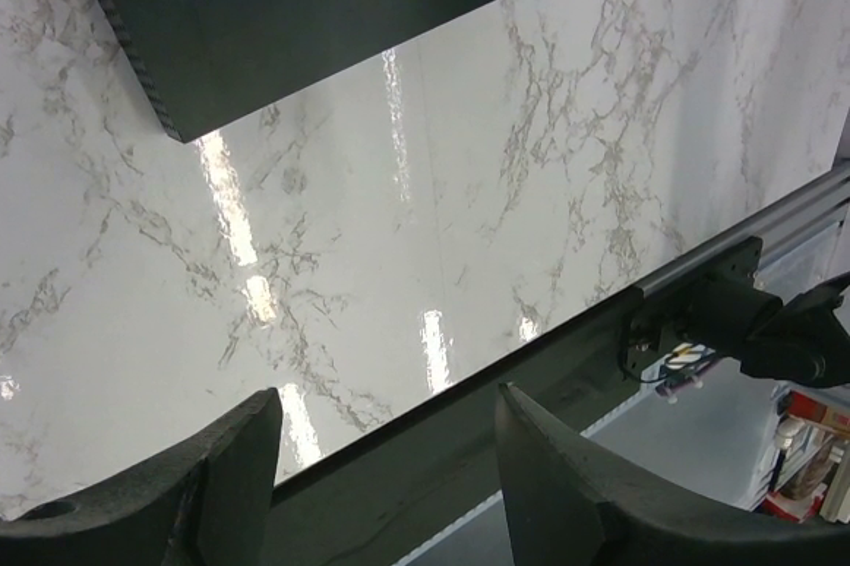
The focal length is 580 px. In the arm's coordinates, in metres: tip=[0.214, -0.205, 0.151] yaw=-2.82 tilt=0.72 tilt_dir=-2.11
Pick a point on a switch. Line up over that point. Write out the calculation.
Switch: pixel (296, 34)
Spot straight below the gripper: (211, 256)
Gap right in the image ≈ 0.034 m
Gap up in the image ≈ 0.090 m
Image right, in the arm's axes = (cos(yaw), sin(yaw)) = (cos(-2.82), sin(-2.82)) = (-0.949, -0.316)
Image up, in the arm's axes = (-sin(yaw), cos(yaw)) = (0.316, -0.949)
Move = gap right × image right + gap up × image up = 0.034 × (-0.949, -0.316) + 0.090 × (0.316, -0.949) = (-0.004, -0.096) m
Goal = tip + move = (0.214, -0.205) + (-0.004, -0.096) = (0.210, -0.301) m
Distance to move = √((-0.004)² + (-0.096)²) = 0.096 m
Already lined up (within 0.02 m)? 0.096 ≥ 0.02, so no
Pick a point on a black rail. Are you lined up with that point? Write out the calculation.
Black rail: pixel (528, 370)
Spot straight below the gripper: (211, 256)
Gap right in the image ≈ 0.223 m
Gap up in the image ≈ -0.130 m
Image right, in the arm's axes = (cos(yaw), sin(yaw)) = (cos(-2.82), sin(-2.82)) = (-0.949, -0.316)
Image up, in the arm's axes = (-sin(yaw), cos(yaw)) = (0.316, -0.949)
Move = gap right × image right + gap up × image up = 0.223 × (-0.949, -0.316) + (-0.130) × (0.316, -0.949) = (-0.253, 0.053) m
Goal = tip + move = (0.214, -0.205) + (-0.253, 0.053) = (-0.039, -0.152) m
Distance to move = √((-0.253)² + 0.053²) = 0.258 m
Lined up (within 0.02 m)? 0.258 ≥ 0.02, so no
